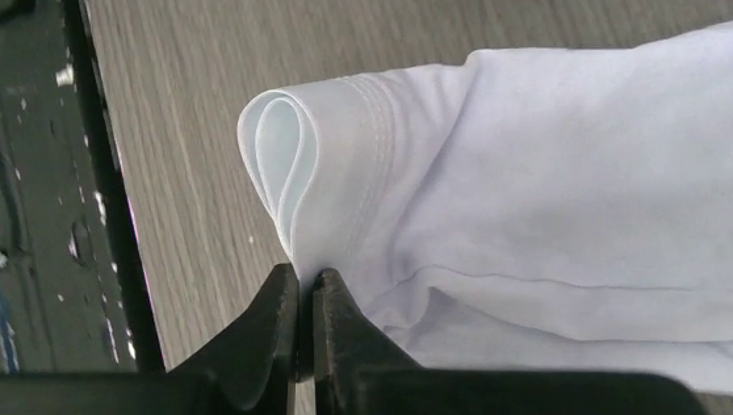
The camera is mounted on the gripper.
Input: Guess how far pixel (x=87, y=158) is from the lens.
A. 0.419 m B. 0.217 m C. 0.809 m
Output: B.
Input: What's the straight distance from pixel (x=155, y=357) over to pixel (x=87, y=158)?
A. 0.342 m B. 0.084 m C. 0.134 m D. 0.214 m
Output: B.
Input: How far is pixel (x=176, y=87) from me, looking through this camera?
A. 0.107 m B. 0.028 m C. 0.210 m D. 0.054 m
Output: C.
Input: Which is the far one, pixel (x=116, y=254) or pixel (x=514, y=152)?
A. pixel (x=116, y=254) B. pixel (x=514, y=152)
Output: A.
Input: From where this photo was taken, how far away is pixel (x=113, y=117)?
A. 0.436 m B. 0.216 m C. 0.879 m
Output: B.
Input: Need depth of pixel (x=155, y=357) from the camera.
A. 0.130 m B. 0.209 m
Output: B.
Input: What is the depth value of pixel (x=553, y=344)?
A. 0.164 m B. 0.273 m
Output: A.
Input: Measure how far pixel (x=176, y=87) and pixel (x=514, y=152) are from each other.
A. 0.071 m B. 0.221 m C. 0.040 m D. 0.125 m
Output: D.
